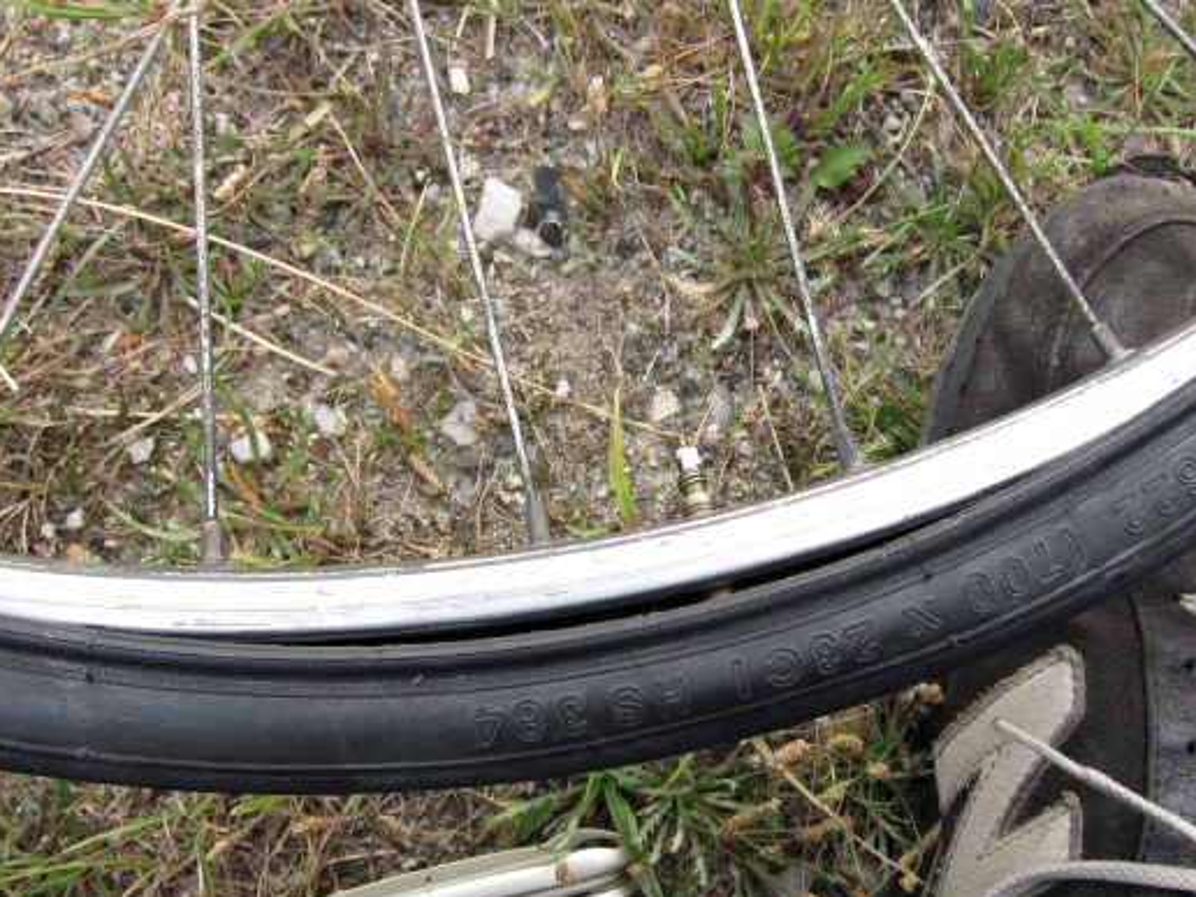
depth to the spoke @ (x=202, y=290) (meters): 0.274
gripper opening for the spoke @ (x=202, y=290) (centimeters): 0.2
